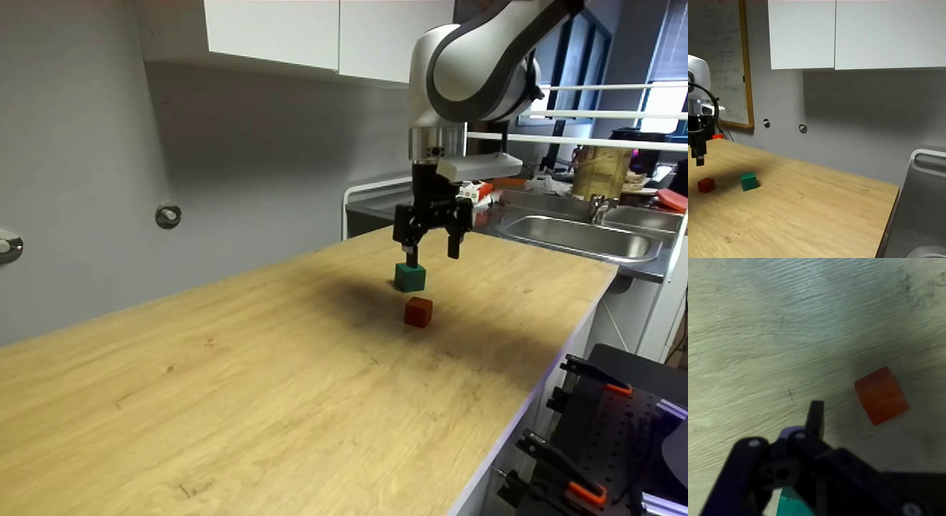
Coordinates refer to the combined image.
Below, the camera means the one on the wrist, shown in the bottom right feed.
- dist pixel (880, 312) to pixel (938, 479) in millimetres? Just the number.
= 203
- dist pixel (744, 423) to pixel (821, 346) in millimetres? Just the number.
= 123
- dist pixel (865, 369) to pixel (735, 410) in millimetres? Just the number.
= 150
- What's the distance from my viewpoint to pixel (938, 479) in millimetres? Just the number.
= 90
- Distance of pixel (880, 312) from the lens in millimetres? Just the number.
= 260
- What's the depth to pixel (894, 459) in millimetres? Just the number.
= 298
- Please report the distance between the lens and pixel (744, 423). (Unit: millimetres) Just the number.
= 303
